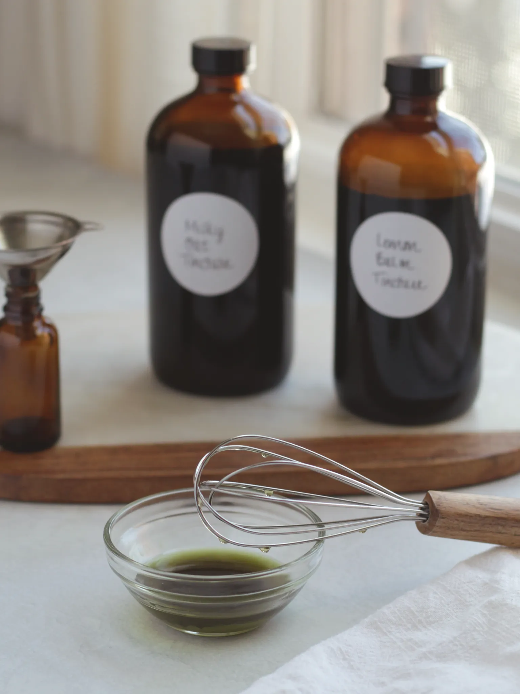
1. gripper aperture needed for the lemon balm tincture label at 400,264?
51 mm
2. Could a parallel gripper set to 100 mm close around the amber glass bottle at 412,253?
yes
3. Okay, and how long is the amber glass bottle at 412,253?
173 mm
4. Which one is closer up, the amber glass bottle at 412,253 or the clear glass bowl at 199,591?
the clear glass bowl
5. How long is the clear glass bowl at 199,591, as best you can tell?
81 mm
